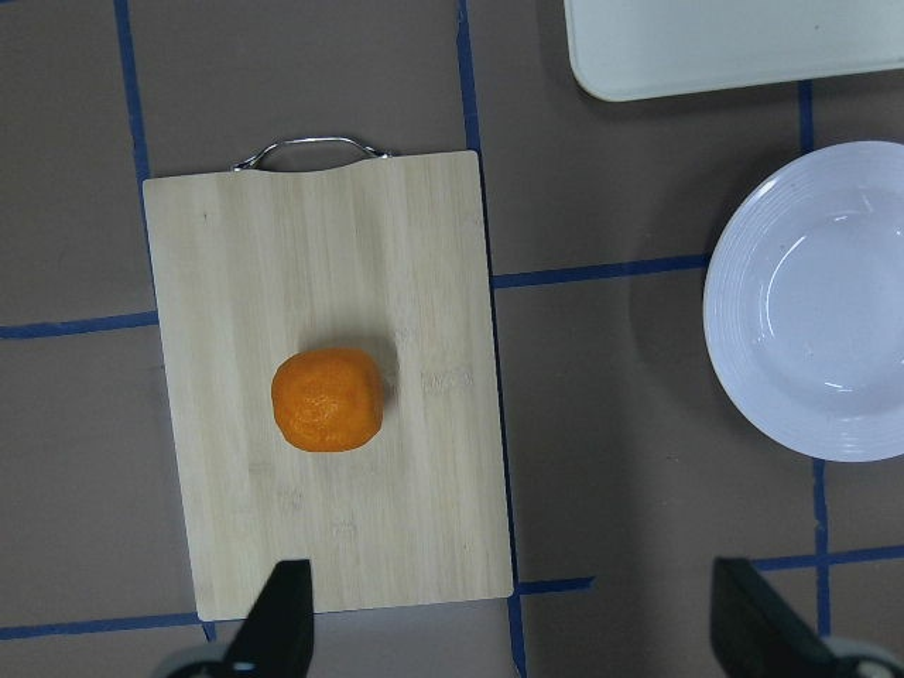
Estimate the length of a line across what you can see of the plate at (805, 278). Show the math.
Actual span ≈ 20.4 cm
Opposite edges: (803, 157), (803, 452)
Span in pixels = 452 − 157 = 295 px
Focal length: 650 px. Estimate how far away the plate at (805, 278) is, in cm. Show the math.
Depth = focal length × actual span / span in pixels = 650 × 20.4 / 295 = 44.9 cm
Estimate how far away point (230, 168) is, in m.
0.479
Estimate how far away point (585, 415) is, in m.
0.495
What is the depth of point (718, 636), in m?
0.143
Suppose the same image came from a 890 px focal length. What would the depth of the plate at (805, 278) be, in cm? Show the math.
Depth = focal length × actual span / span in pixels = 890 × 20.4 / 295 = 61.5 cm
